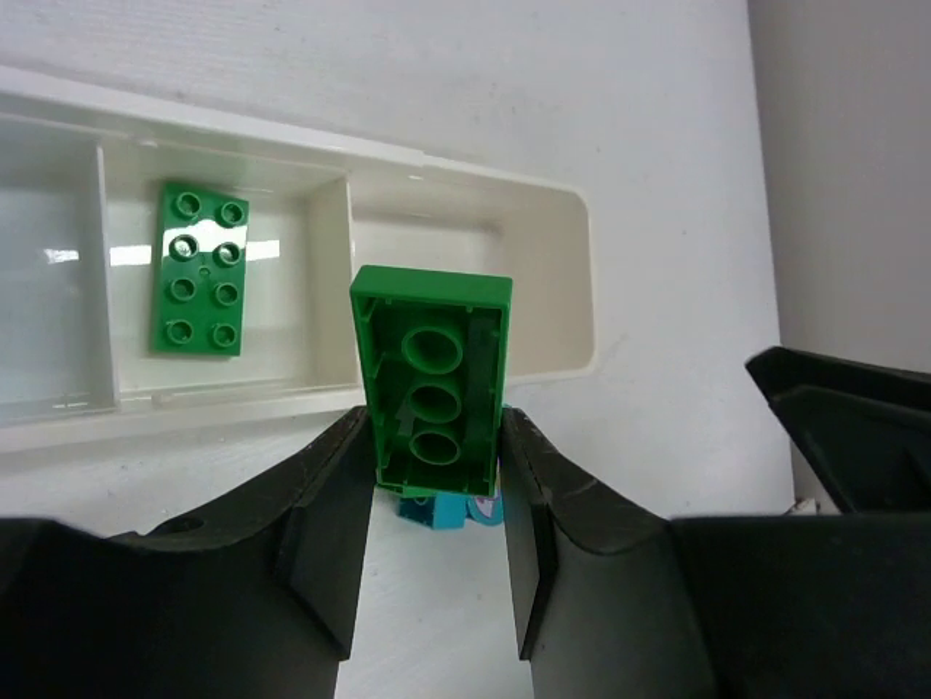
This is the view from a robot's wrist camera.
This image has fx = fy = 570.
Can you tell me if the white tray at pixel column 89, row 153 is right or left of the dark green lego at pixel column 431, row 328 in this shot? left
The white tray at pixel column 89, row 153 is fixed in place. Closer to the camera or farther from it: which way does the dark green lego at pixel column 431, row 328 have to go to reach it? farther
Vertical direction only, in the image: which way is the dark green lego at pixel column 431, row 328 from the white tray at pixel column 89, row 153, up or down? down
